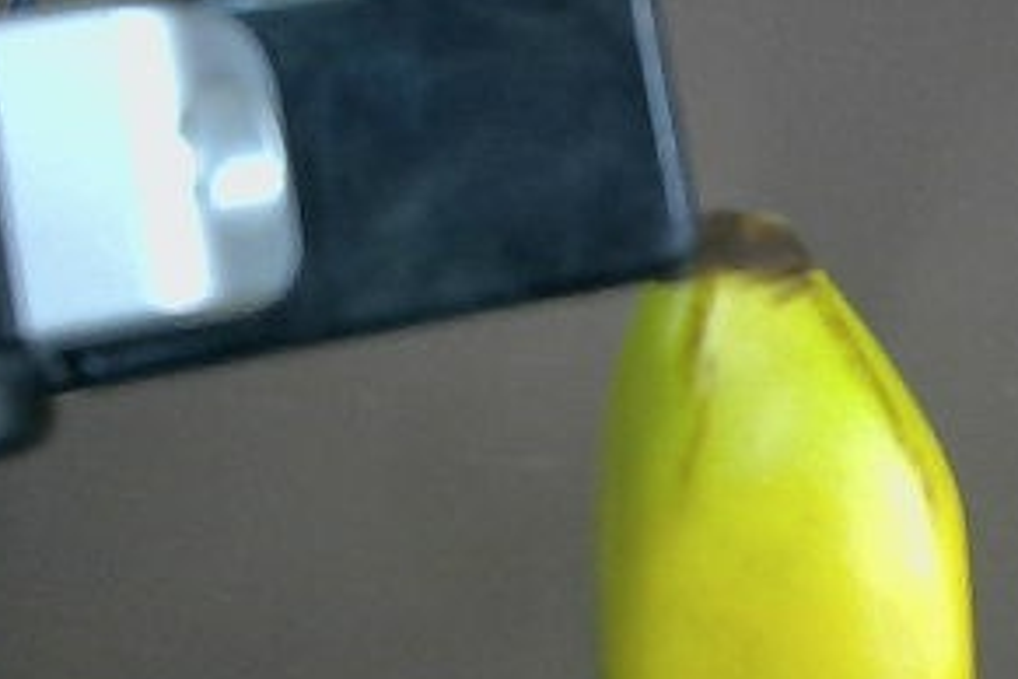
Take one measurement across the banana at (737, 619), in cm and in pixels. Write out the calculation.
Real size: about 2.7 cm
Opposite edges: (599, 619), (974, 619)
Size in pixels = 974 - 599 = 375 px
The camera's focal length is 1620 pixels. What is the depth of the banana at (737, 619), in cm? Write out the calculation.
Distance from the camera = focal length * real size / size in pixels = 1620 * 2.7 / 375 = 11.7 cm
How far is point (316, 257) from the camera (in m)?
0.090
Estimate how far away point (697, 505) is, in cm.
11.4
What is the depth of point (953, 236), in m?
0.347
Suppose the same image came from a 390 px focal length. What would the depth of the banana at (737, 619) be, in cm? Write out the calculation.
Distance from the camera = focal length * real size / size in pixels = 390 * 2.7 / 375 = 2.8 cm
